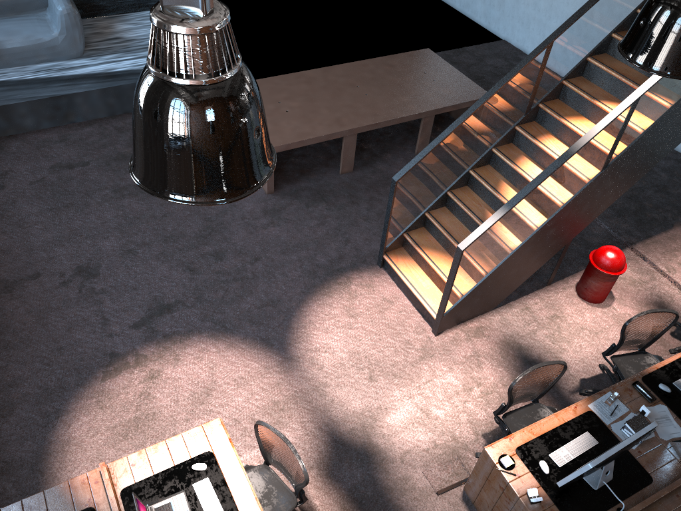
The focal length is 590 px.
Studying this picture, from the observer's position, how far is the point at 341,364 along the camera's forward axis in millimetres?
5964

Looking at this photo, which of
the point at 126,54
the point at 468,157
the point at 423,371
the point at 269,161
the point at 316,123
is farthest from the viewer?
the point at 126,54

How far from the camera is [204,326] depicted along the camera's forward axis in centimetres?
618

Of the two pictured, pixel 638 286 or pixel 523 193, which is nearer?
pixel 523 193

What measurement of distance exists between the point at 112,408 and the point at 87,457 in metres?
0.48

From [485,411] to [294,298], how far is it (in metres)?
2.33

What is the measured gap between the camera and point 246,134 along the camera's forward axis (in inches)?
65.2

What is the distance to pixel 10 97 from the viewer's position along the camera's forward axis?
816cm

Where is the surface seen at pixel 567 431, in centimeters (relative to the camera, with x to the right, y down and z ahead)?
(184, 143, 478)

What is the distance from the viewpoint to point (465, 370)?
6038 millimetres

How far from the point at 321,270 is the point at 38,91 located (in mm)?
4952

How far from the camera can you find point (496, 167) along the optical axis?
21.9 feet

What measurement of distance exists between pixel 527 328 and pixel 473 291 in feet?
2.91

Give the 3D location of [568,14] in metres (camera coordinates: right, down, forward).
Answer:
(4.06, -4.29, 10.50)

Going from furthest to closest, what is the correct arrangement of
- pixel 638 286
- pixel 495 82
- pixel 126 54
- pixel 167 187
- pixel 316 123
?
pixel 495 82, pixel 126 54, pixel 316 123, pixel 638 286, pixel 167 187

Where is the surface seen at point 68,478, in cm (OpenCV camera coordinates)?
(-227, 186, 492)

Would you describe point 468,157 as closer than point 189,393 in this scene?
No

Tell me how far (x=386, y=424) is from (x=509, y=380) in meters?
1.40

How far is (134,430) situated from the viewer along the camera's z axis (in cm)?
529

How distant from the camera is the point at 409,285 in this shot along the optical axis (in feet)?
21.5

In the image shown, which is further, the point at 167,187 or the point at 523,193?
the point at 523,193

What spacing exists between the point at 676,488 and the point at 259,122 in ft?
14.7

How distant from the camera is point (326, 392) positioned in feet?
18.8
